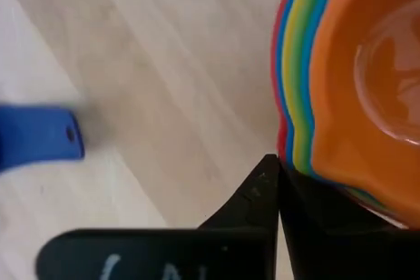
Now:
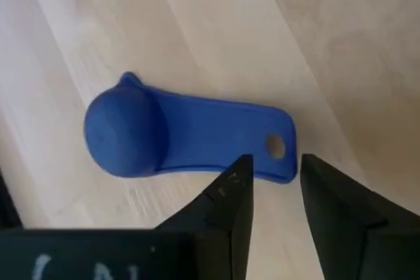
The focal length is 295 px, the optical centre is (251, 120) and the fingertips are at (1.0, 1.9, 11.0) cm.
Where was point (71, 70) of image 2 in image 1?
out of view
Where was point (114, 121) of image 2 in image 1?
out of view
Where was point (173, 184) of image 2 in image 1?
out of view
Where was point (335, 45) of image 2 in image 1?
[82, 64]
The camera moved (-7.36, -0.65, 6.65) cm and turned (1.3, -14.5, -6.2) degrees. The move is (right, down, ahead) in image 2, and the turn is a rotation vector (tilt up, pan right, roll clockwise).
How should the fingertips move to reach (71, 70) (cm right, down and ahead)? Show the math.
Same point in image 1: out of view, so can't triangulate
Depth by eye ~ 18.6 cm
Right of the camera ~ -11.5 cm
Down from the camera ~ -3.2 cm
From the fingertips = (right, down, depth) - fingertips = (-11.5, -3.2, 18.6) - (1.0, 1.9, 11.0) = (-12.5, -5.1, 7.6) cm
Between the fingers? no
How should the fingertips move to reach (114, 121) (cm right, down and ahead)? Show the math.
Same point in image 1: out of view, so can't triangulate
Depth by eye ~ 13.0 cm
Right of the camera = (x - centre x) * depth / focal length = (114 - 251) * 13.0 / 295 = -6.0 cm
Down from the camera = (y - centre y) * depth / focal length = (121 - 120) * 13.0 / 295 = 0.0 cm
From the fingertips = (right, down, depth) - fingertips = (-6.0, 0.0, 13.0) - (1.0, 1.9, 11.0) = (-7.0, -1.9, 2.0) cm
Between the fingers? no
